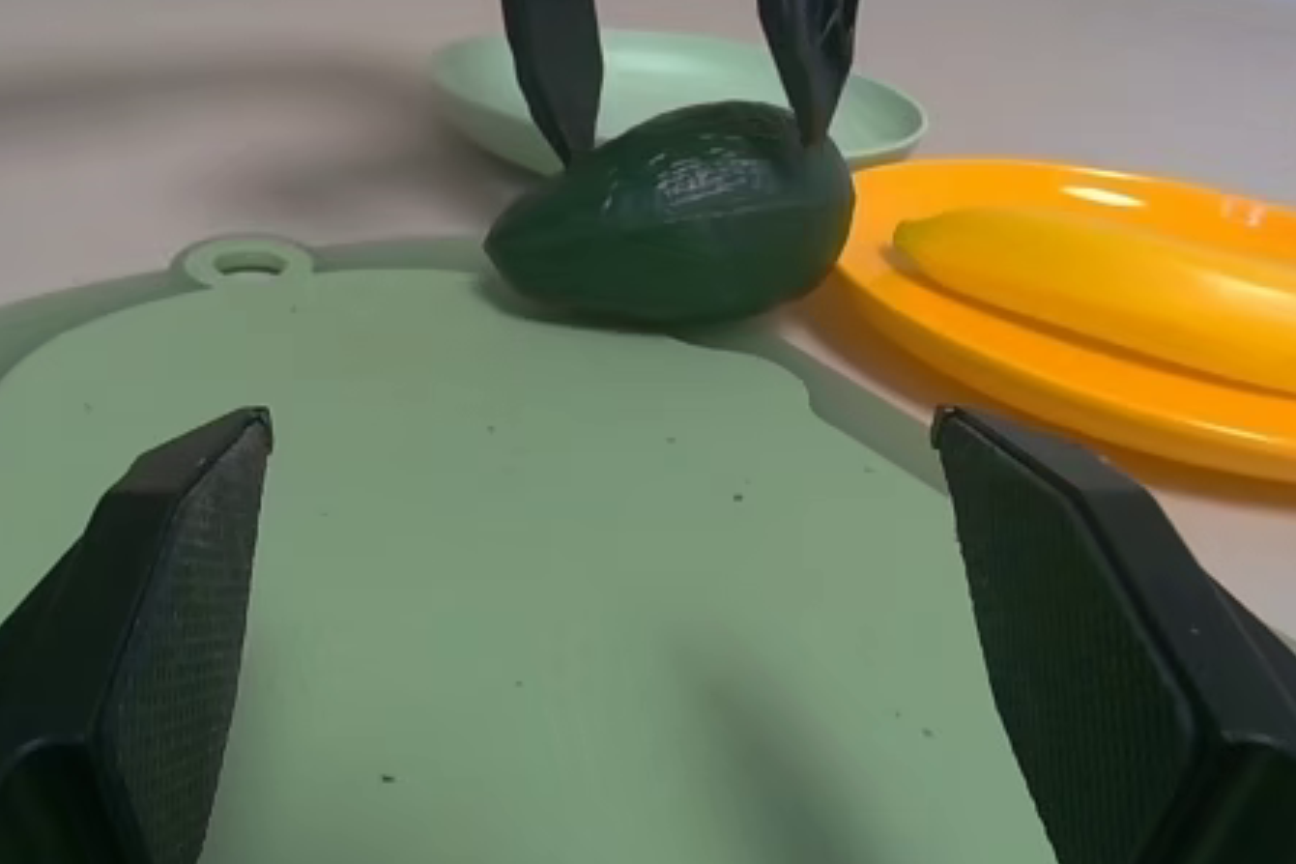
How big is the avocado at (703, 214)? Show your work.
True size ≈ 9.2 cm
Endpoints: (489, 257), (851, 185)
Size in the image = √((851 - 489)² + (257 - 185)²) = 369 px
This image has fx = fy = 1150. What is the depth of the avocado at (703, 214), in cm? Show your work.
Depth = focal length × true size / size in the image = 1150 × 9.2 / 369 = 28.7 cm
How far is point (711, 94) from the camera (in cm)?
49.3
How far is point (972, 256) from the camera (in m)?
0.309
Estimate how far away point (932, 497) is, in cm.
22.7
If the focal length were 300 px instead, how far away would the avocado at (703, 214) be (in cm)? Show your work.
Depth = focal length × true size / size in the image = 300 × 9.2 / 369 = 7.5 cm
